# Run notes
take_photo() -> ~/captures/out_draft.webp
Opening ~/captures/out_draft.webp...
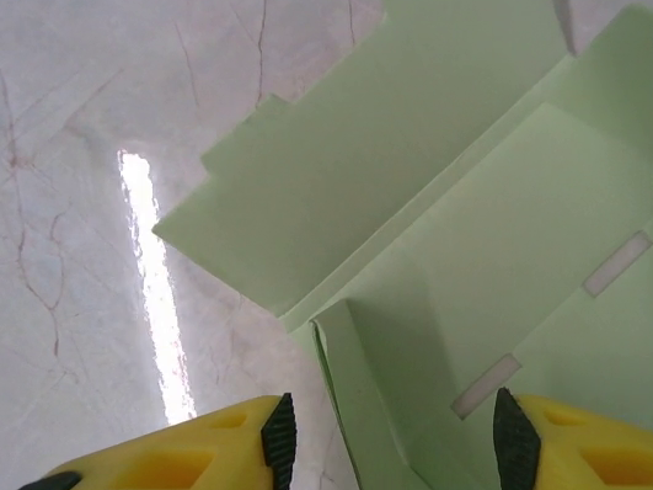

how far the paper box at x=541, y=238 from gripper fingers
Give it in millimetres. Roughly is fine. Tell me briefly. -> 59 mm.
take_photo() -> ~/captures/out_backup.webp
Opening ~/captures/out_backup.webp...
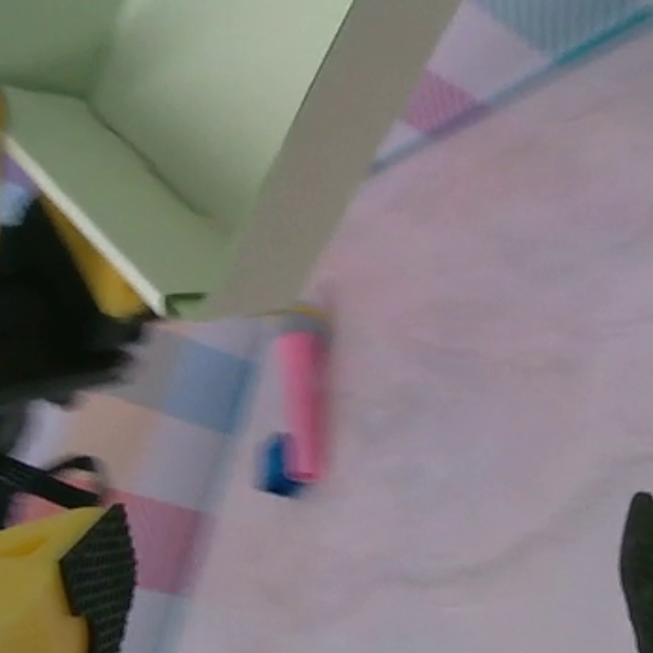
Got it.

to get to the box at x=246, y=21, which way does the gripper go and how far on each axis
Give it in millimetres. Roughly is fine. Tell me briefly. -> The box at x=246, y=21 is 32 mm to the left, 46 mm up and 125 mm forward.
